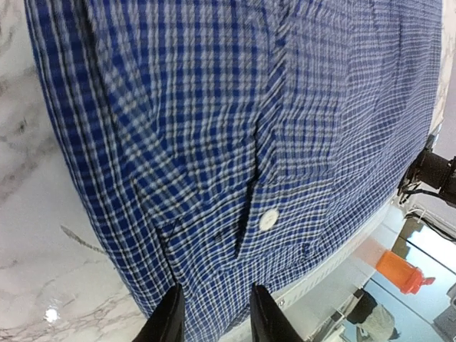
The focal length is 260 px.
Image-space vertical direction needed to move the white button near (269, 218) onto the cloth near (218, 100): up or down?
Up
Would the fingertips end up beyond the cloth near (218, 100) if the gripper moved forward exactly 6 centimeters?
Yep
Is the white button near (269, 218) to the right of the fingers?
Yep
